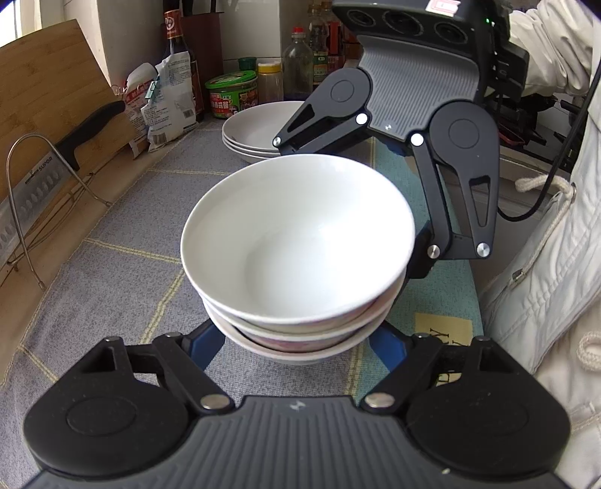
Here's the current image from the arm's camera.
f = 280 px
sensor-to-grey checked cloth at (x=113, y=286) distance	0.219 m
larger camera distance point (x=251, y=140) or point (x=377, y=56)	point (x=251, y=140)
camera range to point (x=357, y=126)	0.157 m
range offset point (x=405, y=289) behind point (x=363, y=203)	0.072 m
